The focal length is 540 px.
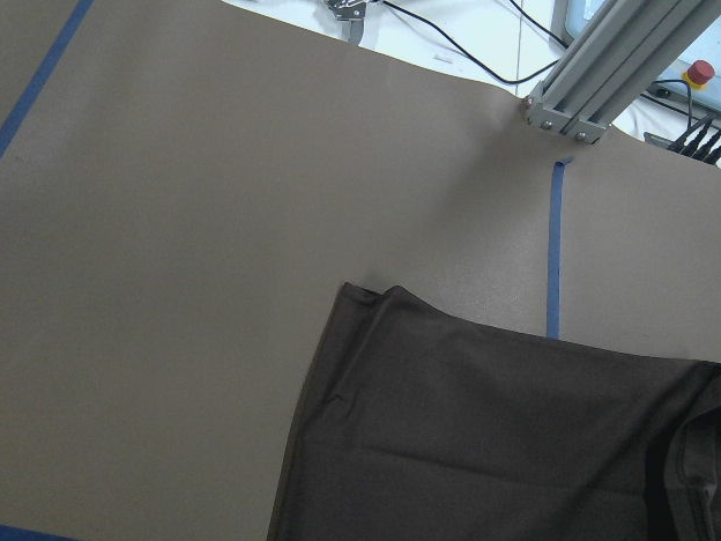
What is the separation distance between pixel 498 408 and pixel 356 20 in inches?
17.79

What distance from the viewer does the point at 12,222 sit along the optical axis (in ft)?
1.092

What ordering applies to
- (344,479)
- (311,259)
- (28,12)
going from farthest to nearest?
(28,12) → (311,259) → (344,479)

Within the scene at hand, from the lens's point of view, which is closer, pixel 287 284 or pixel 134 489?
pixel 134 489

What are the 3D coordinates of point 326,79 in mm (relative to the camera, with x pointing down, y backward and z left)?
(-156, -438, 28)

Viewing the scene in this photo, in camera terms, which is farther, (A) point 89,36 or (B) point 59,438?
(A) point 89,36

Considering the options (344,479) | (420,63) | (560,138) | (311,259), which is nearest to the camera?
(344,479)

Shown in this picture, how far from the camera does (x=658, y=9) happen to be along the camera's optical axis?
356 mm

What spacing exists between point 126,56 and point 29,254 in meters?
0.169

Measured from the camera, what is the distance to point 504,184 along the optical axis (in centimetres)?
43.8

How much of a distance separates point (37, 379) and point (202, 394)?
9.0cm

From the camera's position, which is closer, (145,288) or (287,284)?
(145,288)

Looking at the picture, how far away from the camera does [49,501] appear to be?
0.280m

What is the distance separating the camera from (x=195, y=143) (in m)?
0.386

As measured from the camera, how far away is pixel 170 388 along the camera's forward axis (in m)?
0.316

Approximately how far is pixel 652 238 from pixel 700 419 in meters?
0.150

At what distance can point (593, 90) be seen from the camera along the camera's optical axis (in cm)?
42.3

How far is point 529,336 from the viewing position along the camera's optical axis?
38.7 centimetres

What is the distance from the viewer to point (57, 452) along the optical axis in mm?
290

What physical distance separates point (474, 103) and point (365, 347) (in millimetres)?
246

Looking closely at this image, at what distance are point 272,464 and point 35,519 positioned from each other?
0.123 meters

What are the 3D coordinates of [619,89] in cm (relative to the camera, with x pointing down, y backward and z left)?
(-14.2, -42.0, -20.4)

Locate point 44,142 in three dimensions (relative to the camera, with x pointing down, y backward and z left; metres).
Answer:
(-0.085, -0.359, 0.211)
